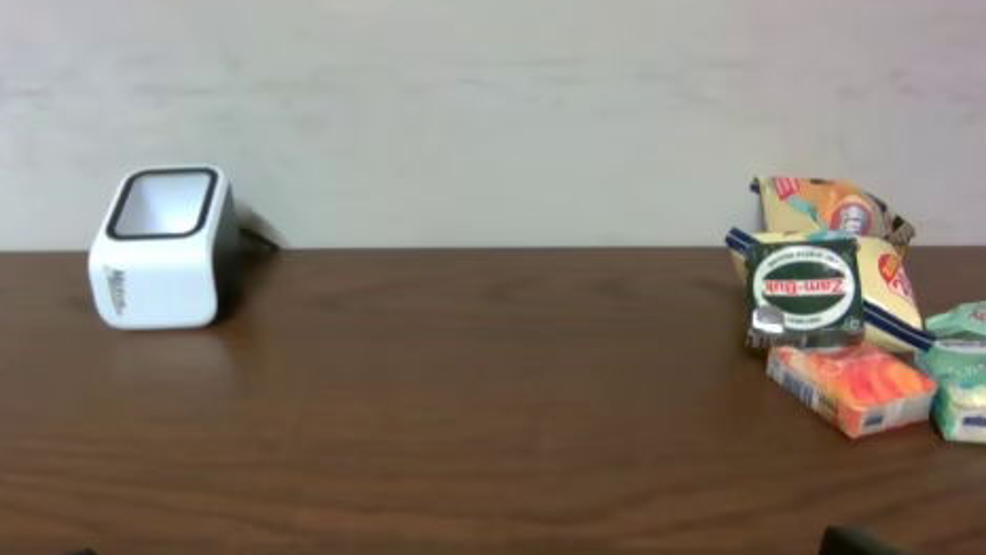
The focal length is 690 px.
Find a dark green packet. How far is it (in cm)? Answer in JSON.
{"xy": [805, 295], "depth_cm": 41.3}
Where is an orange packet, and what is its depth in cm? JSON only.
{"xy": [862, 388], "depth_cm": 37.5}
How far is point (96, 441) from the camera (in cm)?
39.6
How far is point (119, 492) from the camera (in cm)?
35.9
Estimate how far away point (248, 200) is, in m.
0.602
